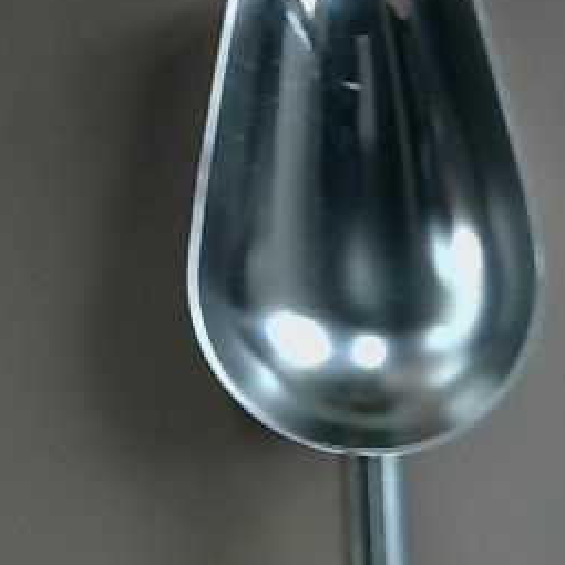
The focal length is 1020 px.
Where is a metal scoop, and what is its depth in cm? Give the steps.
Pixel: (368, 271)
Opposite edges: (207, 356), (524, 356)
Span in the image = 524 - 207 = 317 px
Real span ≈ 8.9 cm
Depth = focal length · real span / span in the image = 1020 · 8.9 / 317 = 28.6 cm
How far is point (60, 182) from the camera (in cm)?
33.7
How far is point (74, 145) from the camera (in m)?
0.34
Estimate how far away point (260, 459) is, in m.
0.34
